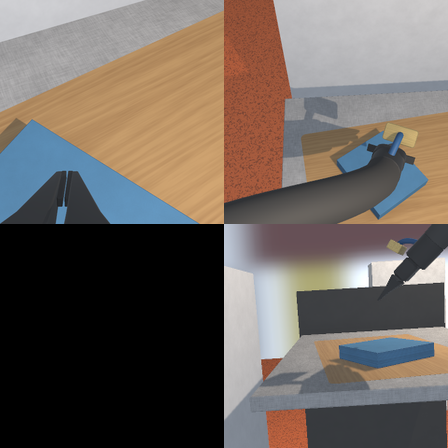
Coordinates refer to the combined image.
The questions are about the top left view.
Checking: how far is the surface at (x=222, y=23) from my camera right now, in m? 0.45 m
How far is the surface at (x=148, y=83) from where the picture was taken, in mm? 372 mm
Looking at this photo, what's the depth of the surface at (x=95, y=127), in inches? 13 in
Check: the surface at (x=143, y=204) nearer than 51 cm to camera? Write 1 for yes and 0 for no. 1
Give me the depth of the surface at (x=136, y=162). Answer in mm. 307 mm
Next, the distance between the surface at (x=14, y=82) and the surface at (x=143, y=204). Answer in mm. 224 mm
